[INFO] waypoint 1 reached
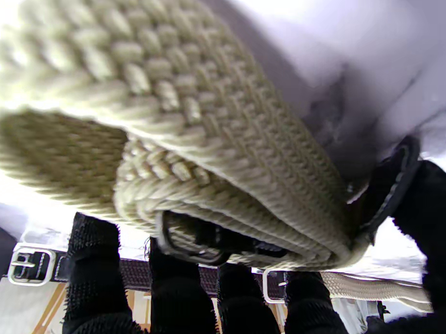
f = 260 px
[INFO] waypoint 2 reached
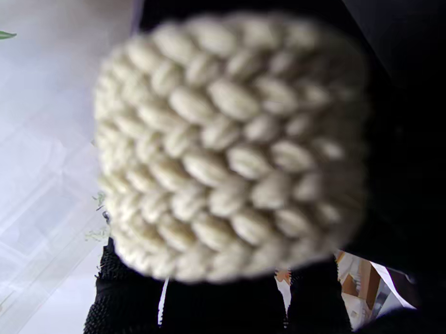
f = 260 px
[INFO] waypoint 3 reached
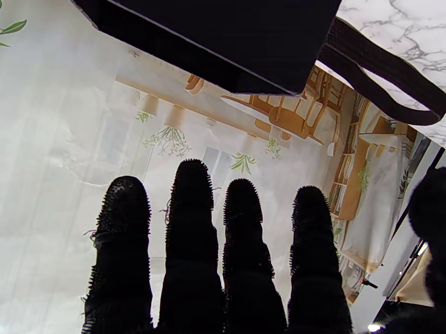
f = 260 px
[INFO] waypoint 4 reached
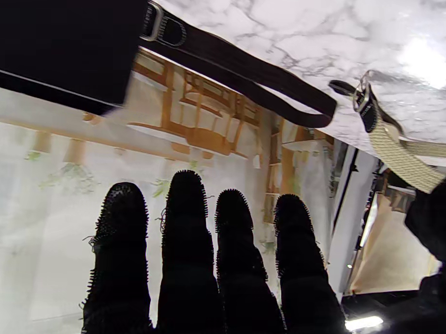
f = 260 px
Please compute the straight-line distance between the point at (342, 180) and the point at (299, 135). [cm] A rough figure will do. They're about 45 cm apart.
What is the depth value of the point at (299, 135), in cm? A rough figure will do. Somewhere near 119 cm.
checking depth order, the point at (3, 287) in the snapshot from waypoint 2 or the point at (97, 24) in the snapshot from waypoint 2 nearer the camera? The point at (3, 287) in the snapshot from waypoint 2 is in front.
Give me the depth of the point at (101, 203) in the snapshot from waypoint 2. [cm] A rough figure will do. Its depth is about 41 cm.
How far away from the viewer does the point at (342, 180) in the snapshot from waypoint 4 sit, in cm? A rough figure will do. Roughly 142 cm.
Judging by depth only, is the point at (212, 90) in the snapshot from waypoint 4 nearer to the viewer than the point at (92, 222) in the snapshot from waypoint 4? No
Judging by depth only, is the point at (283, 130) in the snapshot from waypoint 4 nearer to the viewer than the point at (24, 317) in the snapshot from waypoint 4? No
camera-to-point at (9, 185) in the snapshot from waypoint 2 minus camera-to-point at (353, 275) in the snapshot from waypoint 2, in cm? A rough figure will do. That's about -67 cm.
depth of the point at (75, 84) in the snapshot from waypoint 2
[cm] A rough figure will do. Looks like 39 cm.
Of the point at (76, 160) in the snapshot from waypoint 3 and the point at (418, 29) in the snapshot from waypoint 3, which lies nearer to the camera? That's the point at (418, 29) in the snapshot from waypoint 3.
